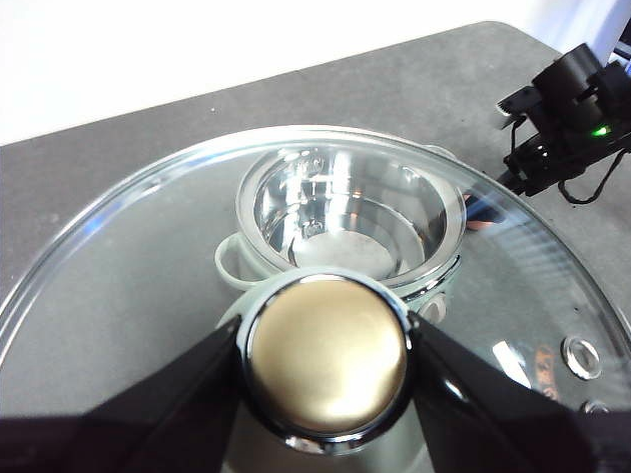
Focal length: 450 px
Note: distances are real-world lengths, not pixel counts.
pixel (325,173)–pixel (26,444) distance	18.1 inches.
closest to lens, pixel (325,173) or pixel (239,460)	Pixel (239,460).
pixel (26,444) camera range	2.1 inches.
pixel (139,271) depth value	22.2 inches.
